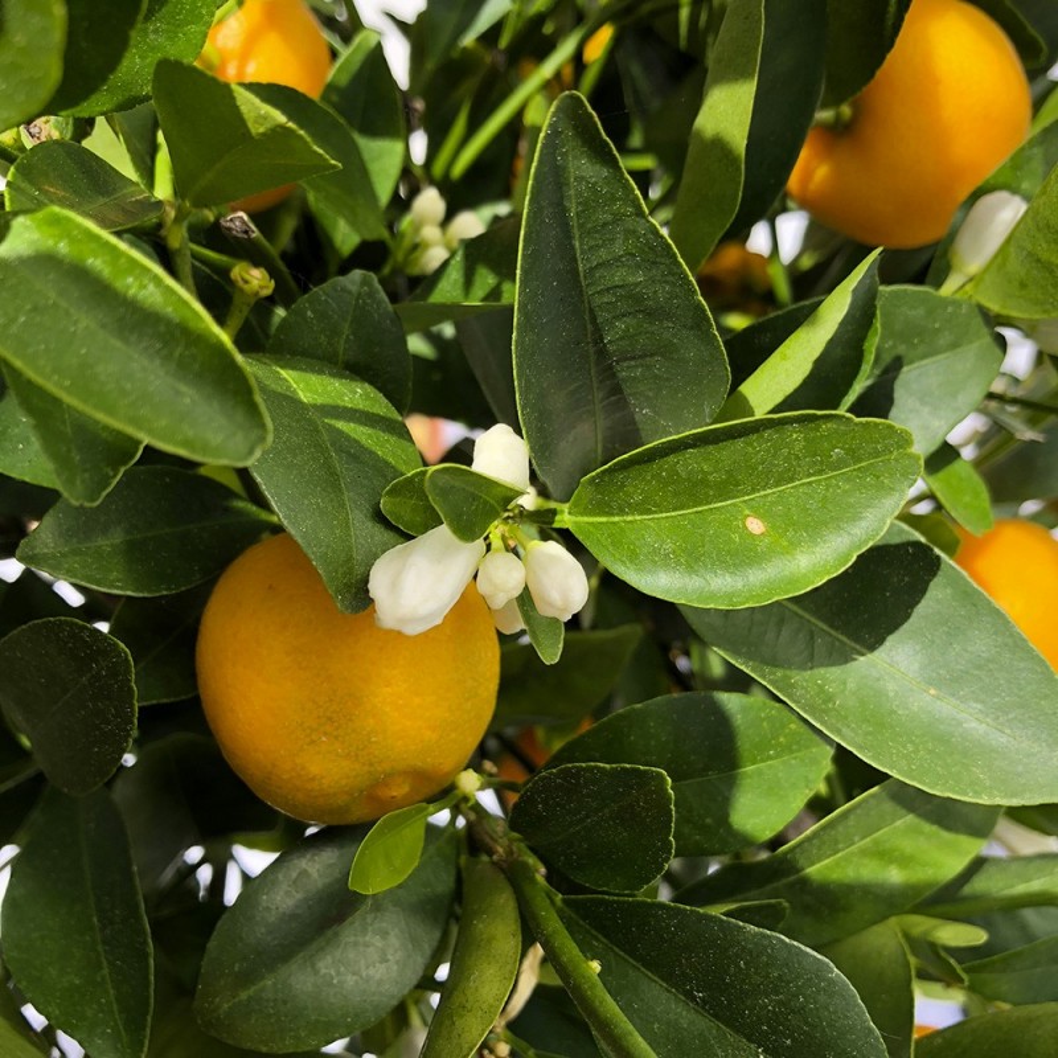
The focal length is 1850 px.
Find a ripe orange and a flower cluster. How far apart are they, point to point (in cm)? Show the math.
Ripe orange: pixel (339, 691), depth ≈ 25.9 cm
Flower cluster: pixel (492, 560), depth ≈ 24.3 cm
Difference in the image plane ≈ 2.9 cm
Depth difference = 25.9 − 24.3 = 1.6 cm
Total distance = √(difference in the image plane² + depth difference²) = √(2.9² + 1.6²) = 3.3 cm
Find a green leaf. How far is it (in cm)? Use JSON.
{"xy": [602, 311], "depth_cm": 25.0}
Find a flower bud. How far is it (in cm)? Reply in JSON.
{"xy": [422, 579], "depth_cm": 23.2}
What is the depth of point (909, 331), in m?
0.30
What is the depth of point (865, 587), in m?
0.28
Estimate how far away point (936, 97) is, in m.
0.32
